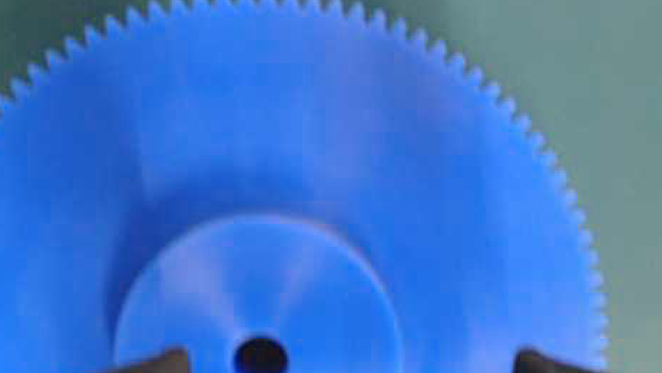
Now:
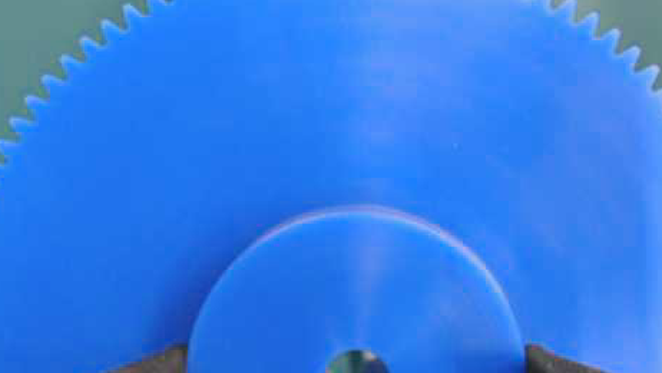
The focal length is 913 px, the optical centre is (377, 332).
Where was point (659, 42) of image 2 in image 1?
out of view
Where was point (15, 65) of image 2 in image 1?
out of view
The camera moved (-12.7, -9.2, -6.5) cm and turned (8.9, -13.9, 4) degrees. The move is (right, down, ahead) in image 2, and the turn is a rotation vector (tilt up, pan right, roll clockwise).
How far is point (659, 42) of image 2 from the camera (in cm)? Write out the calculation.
Same point in image 1: out of view, so can't triangulate
Estimated depth: about 28.7 cm
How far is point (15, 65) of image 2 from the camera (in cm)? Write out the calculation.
Same point in image 1: out of view, so can't triangulate
Estimated depth: about 32.7 cm
